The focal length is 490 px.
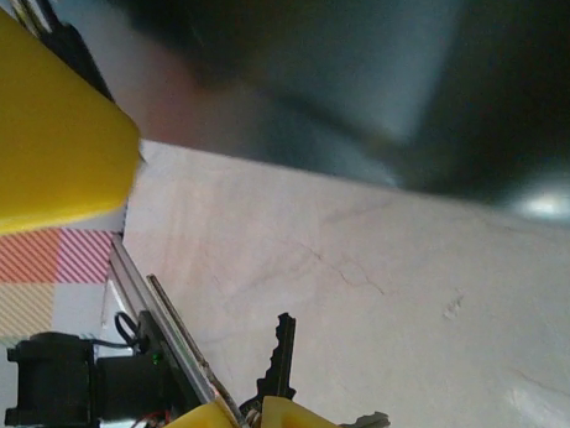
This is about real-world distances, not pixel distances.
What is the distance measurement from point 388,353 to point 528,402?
0.065 meters

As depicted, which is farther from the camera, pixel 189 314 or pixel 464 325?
pixel 189 314

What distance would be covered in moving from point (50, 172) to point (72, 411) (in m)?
0.369

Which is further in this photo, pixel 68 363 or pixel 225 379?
pixel 68 363

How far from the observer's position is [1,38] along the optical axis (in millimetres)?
65

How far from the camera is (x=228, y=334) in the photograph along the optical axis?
355 millimetres

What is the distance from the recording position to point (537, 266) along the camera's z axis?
0.167m

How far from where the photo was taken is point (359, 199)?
0.244 m

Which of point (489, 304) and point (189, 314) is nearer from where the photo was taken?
point (489, 304)

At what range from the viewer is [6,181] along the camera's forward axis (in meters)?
0.068

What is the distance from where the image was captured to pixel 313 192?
278mm

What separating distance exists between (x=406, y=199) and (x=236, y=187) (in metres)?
0.169

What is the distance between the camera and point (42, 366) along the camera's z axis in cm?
37.7

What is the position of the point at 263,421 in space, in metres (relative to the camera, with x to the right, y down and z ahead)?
(-0.003, 0.035, 0.079)

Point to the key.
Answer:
[278,359]

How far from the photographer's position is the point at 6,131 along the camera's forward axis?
0.219 feet

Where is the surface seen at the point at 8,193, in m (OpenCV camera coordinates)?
(-0.041, -0.003, 0.068)

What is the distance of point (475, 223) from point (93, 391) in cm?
34.7
